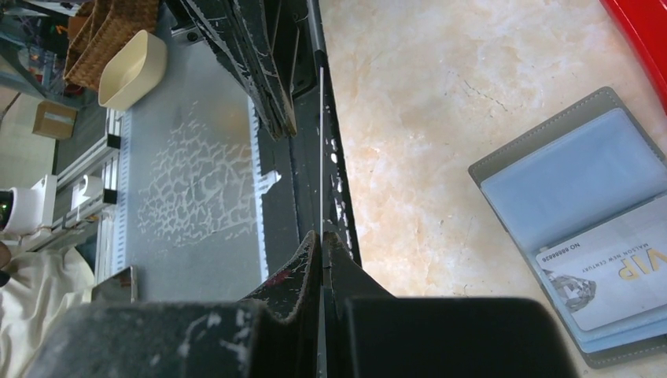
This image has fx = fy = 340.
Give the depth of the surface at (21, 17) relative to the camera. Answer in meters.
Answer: 2.59 metres
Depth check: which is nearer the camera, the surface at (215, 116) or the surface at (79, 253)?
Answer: the surface at (215, 116)
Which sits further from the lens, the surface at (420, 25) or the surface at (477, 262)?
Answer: the surface at (420, 25)
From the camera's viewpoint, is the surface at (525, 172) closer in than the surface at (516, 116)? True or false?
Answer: true
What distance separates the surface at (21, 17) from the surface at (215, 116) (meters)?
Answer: 3.27 metres
